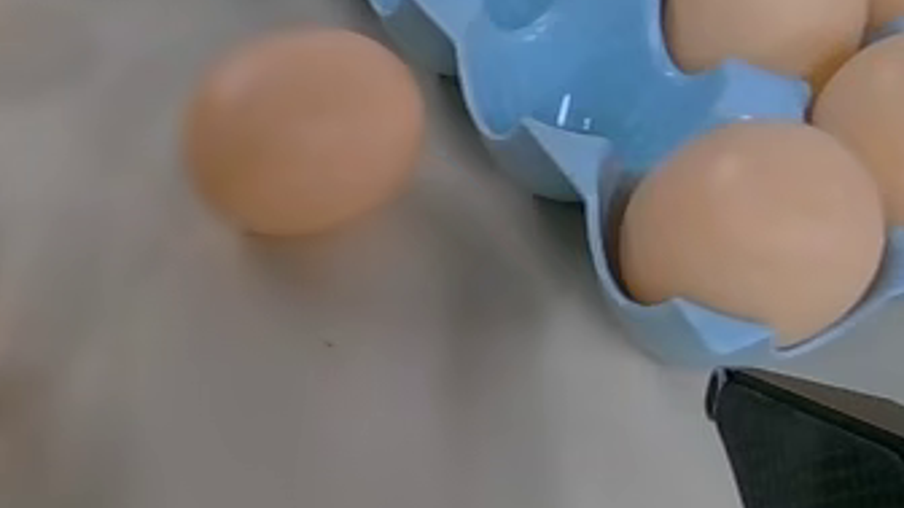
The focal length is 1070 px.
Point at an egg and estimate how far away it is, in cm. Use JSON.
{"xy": [757, 227], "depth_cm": 18.6}
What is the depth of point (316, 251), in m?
0.218
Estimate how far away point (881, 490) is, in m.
0.075
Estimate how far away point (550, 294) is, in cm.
21.5
